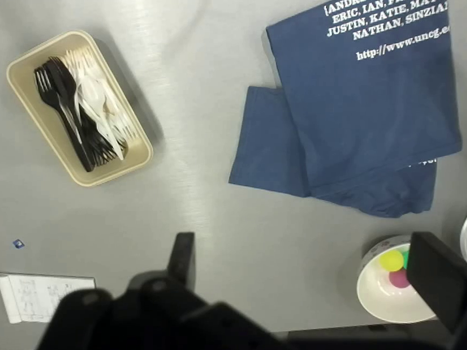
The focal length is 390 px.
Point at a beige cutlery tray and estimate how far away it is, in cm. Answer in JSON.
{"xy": [38, 121], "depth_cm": 61.9}
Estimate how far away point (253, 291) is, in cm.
80.8
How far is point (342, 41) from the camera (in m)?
0.571
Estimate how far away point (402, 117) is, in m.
0.606
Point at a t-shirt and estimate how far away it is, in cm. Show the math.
Location: (367, 108)
Opposite edges: (276, 79), (458, 118)
Span in the image = √((458 - 276)² + (118 - 79)²) = 186 px
Real span ≈ 28.5 cm
Depth = focal length · real span / span in the image = 390 · 28.5 / 186 = 59.8 cm
